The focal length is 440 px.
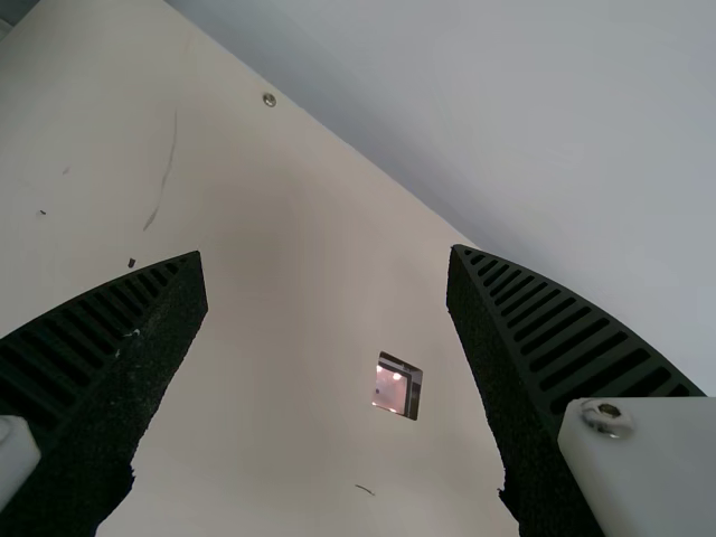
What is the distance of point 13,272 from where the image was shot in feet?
0.82

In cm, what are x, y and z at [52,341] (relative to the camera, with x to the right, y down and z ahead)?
(-6.1, 1.6, 8.6)

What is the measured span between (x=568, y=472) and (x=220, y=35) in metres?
0.46

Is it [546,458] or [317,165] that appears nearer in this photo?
[546,458]

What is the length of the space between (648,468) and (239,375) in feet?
0.98

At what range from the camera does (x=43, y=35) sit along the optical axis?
293 mm

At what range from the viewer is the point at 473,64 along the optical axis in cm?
40.4

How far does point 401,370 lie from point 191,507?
0.719 ft

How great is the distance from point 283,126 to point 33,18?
0.636 feet

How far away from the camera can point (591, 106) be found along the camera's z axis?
0.42m

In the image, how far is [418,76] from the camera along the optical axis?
423 mm

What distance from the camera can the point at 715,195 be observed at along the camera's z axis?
1.555 ft

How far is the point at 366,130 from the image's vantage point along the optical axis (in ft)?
1.60

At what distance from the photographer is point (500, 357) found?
0.10m

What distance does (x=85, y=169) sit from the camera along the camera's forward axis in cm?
28.9

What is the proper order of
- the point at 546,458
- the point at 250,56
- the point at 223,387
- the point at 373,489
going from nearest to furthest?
the point at 546,458
the point at 223,387
the point at 373,489
the point at 250,56

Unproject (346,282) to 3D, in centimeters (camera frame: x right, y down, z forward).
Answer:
(-1.1, 1.9, 41.3)

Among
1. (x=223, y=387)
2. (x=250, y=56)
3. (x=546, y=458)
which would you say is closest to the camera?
(x=546, y=458)

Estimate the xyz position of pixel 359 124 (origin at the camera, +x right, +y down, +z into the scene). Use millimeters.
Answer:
(2, -152, 483)

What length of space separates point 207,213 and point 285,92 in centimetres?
19.5

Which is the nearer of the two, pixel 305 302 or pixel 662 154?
pixel 305 302

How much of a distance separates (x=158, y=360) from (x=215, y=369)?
0.720ft

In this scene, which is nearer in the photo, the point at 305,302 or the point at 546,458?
the point at 546,458
